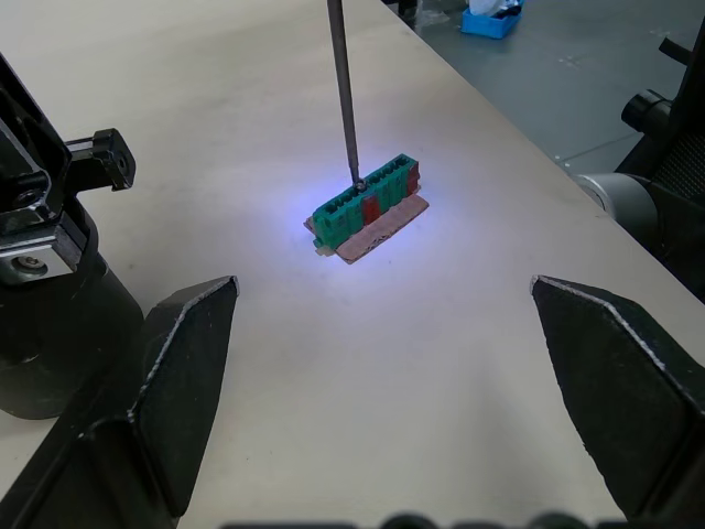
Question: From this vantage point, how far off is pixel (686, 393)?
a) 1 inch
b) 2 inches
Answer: b

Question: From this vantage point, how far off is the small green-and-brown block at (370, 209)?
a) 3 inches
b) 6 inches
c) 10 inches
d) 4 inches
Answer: b

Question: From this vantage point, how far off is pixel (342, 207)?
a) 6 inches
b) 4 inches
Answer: a

